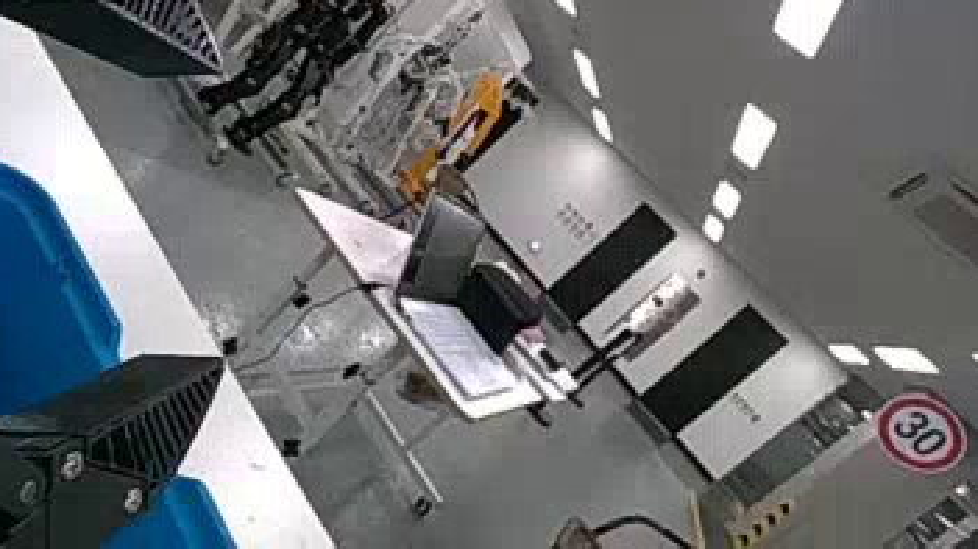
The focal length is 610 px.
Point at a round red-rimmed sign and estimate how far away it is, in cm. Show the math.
Position in the image: (920, 430)
Edge pixels: (906, 466), (939, 401)
Apparent span = √((939 - 906)² + (466 - 401)²) = 73 px
Actual span ≈ 45.6 cm
Distance = focal length · actual span / apparent span = 610 · 45.6 / 73 = 381.0 cm
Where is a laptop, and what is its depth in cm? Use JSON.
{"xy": [449, 232], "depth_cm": 131.6}
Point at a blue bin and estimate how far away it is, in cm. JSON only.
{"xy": [12, 271], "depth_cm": 32.7}
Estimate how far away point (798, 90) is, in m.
3.821
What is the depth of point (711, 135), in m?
5.560
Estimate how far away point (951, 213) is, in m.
3.390
